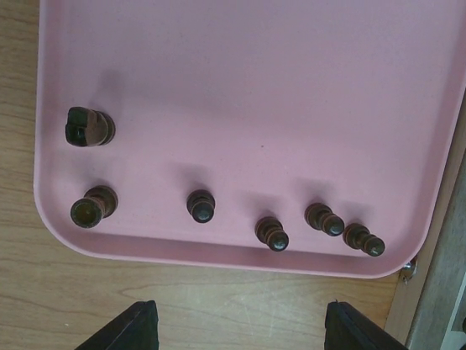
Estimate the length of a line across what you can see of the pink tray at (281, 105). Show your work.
True size: about 22.1 cm
Opposite edges: (36, 138), (451, 138)
Apparent size = 451 - 36 = 415 px
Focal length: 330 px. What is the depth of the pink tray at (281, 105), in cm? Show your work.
Distance from the camera = focal length * true size / apparent size = 330 * 22.1 / 415 = 17.6 cm
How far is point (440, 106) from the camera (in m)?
0.193
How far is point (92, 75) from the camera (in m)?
0.163
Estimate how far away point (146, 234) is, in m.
0.184
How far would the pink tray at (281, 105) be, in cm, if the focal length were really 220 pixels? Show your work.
Distance from the camera = focal length * true size / apparent size = 220 * 22.1 / 415 = 11.7 cm
